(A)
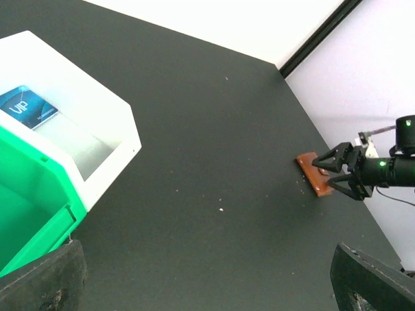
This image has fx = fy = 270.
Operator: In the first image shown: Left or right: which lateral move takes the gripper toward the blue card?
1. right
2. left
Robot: 2
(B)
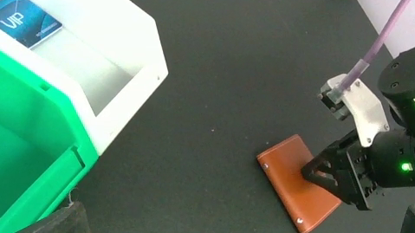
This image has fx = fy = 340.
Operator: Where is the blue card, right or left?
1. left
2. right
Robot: 1
